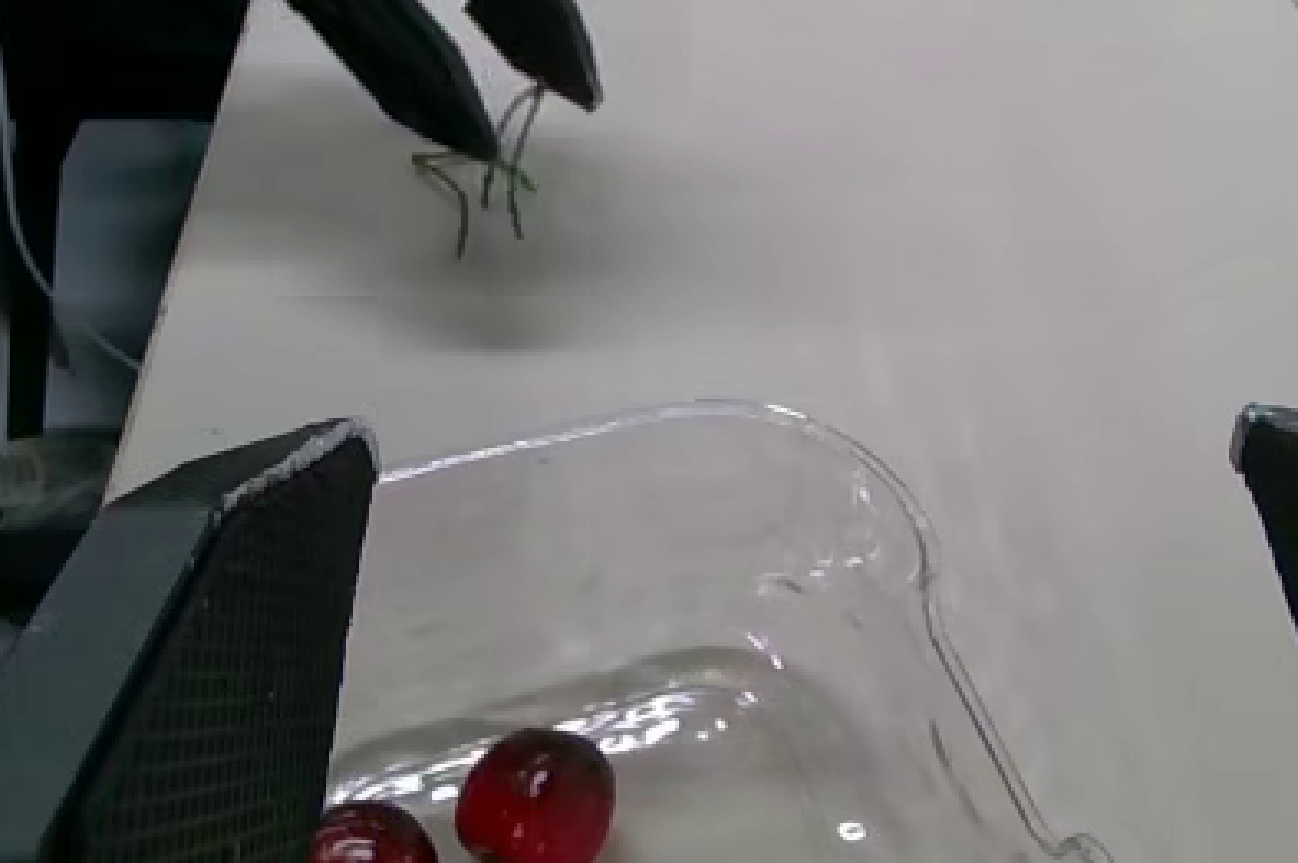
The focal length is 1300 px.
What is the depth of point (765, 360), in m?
0.36
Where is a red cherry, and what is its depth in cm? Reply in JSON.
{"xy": [538, 795], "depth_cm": 25.2}
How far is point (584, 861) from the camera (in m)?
0.25
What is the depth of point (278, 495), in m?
0.08
